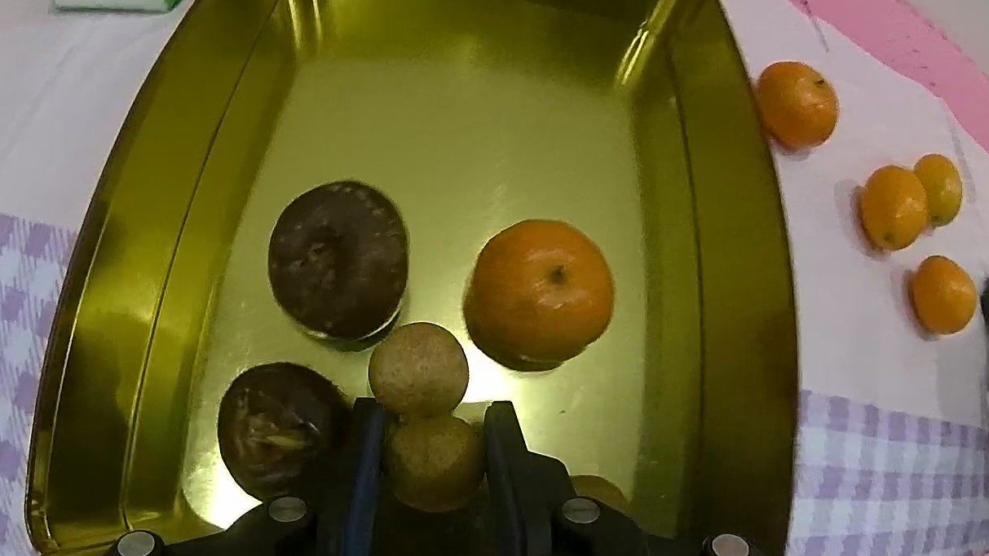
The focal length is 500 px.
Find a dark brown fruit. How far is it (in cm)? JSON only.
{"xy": [337, 258], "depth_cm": 12.1}
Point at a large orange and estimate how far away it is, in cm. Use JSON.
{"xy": [540, 291], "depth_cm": 11.9}
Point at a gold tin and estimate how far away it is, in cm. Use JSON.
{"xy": [739, 238], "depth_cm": 12.8}
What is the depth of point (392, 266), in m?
0.122
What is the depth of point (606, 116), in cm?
17.1
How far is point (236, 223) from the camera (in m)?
0.151
